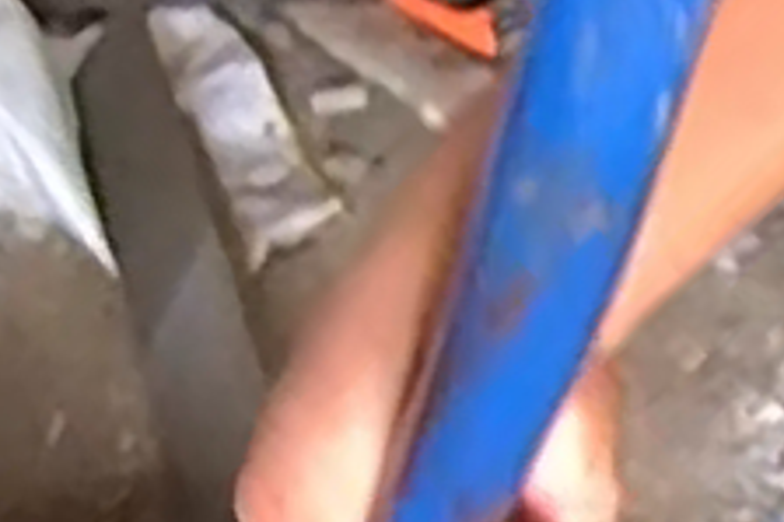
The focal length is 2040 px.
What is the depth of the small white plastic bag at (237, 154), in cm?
157.8
